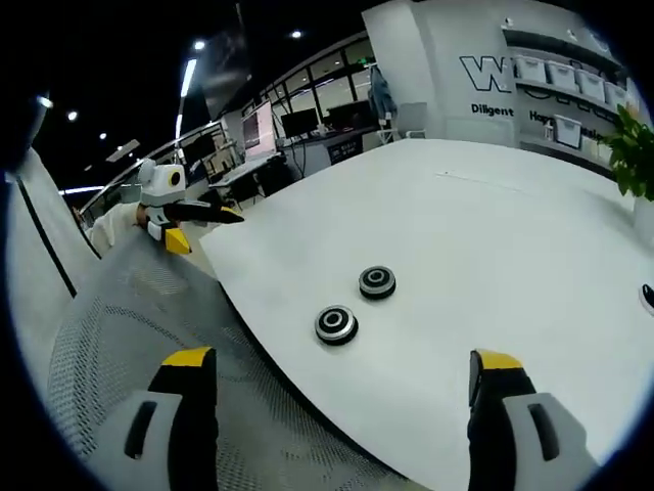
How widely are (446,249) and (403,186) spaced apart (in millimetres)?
351

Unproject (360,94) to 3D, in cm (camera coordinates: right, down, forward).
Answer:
(43.0, -288.6, 322.3)

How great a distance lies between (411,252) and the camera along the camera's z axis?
32.4cm

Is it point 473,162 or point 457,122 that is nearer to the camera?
point 473,162

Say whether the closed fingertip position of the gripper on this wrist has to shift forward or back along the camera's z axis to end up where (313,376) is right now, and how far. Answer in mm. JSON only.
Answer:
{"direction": "forward", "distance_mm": 64}

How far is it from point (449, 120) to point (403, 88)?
0.68 m

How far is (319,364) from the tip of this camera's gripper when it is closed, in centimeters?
9.6

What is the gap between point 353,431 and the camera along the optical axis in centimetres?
13.3

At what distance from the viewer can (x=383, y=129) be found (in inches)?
94.31

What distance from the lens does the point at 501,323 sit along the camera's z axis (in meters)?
0.17

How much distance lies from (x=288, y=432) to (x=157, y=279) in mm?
229

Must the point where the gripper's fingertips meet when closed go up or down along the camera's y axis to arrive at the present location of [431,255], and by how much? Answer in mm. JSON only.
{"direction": "up", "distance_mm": 56}

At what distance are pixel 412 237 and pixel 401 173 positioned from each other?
18.85 inches

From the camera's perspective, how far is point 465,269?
0.841ft

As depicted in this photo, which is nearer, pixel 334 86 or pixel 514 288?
pixel 514 288

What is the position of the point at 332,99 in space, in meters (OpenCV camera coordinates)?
(-0.085, -3.049, 3.595)

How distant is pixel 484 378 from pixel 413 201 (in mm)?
480

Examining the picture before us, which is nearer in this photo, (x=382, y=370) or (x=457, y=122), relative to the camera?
(x=382, y=370)

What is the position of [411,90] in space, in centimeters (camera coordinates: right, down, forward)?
(88.2, -190.4, 193.8)

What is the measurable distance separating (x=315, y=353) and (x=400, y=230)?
0.882ft

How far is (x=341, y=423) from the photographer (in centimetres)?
14.1

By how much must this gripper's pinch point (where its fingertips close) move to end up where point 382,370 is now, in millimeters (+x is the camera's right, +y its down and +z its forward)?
(39, 50, 52)

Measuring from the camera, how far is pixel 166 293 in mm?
199

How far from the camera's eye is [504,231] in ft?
0.97

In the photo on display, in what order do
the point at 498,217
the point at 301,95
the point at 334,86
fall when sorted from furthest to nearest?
the point at 301,95 → the point at 334,86 → the point at 498,217

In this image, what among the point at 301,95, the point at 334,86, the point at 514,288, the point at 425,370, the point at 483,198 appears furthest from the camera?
the point at 301,95

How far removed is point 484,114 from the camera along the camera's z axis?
1627 mm
